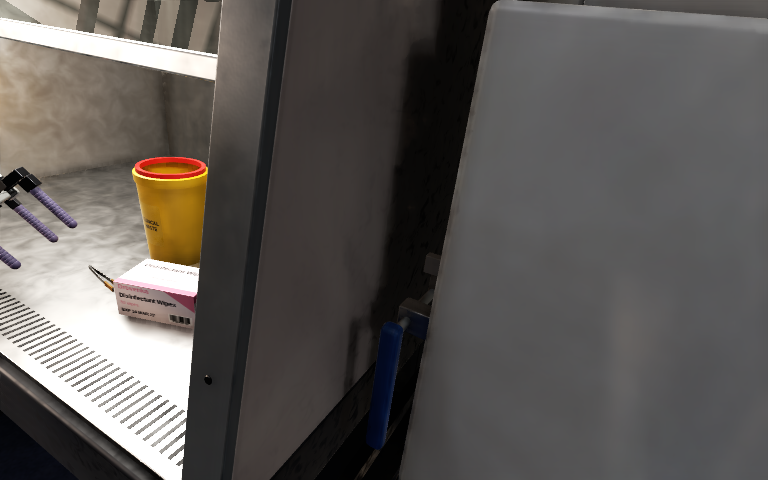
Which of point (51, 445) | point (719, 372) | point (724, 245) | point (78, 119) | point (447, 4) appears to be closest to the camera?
point (724, 245)

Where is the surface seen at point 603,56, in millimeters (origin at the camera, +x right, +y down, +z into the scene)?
(198, -166, 381)

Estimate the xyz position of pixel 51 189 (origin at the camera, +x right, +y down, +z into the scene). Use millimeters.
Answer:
(-969, -147, 1231)

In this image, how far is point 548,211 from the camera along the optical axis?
1.469 feet

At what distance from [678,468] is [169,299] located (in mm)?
759

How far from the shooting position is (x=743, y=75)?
13.40 inches

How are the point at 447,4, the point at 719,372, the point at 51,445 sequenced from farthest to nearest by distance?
1. the point at 51,445
2. the point at 447,4
3. the point at 719,372

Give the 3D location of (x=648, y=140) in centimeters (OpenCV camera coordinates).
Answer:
(24.1, -9.1, 38.5)

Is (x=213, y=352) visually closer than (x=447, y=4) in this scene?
Yes

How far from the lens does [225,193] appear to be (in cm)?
36.5

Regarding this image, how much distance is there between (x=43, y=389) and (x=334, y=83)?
23.95 inches

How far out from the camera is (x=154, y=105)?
1.556 meters

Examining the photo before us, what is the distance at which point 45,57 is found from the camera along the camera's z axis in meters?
1.226

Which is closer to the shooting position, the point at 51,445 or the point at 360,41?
the point at 360,41

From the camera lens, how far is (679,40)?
352 mm

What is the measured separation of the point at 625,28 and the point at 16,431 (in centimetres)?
195.5

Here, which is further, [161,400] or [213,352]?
[161,400]

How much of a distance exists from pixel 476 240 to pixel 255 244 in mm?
256

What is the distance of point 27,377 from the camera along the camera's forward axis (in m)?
0.627

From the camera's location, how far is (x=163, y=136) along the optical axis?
5.327 ft

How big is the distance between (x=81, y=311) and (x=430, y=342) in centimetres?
63.2

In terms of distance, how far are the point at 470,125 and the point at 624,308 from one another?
25.2 centimetres

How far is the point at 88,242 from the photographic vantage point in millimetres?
980
